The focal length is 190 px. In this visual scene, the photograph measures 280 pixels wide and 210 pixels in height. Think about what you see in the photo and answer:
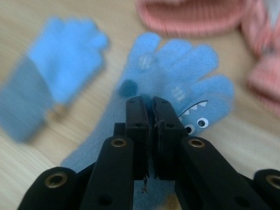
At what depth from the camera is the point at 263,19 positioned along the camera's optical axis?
0.167 meters

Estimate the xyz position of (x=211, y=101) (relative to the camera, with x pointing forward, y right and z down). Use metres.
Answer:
(0.164, 0.059, -0.003)

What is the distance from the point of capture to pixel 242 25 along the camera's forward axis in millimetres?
185

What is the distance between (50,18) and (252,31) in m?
0.208

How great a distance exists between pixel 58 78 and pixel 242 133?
0.164 m

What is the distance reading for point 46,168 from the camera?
14.8 cm

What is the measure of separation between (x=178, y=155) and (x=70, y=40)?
6.37 inches

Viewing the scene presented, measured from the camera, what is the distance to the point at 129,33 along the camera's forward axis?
19.9 cm

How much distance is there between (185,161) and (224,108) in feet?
0.371

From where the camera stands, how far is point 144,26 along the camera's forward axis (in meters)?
0.202

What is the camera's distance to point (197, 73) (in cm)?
17.2

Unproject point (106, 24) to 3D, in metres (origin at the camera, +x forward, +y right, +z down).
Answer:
(0.205, -0.037, -0.088)

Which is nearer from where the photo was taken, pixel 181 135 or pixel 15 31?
pixel 181 135

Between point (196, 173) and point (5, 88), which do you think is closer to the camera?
point (196, 173)

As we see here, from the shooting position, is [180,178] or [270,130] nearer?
[180,178]

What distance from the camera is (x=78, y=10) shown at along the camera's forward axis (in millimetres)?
215

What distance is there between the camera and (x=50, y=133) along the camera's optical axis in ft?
0.523
